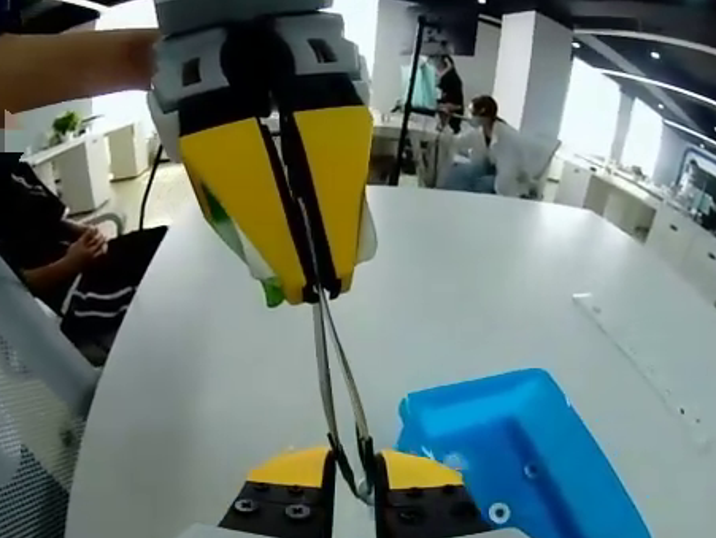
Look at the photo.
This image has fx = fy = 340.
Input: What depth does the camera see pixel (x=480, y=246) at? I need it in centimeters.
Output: 52.1 cm
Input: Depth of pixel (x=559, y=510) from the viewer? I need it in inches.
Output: 6.2 in
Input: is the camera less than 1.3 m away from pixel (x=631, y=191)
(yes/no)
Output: no
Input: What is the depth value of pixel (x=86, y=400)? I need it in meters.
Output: 0.202 m
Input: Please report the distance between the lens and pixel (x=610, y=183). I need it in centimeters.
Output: 225.8 cm
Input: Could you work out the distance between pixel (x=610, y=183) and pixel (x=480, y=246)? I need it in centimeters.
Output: 274.4 cm
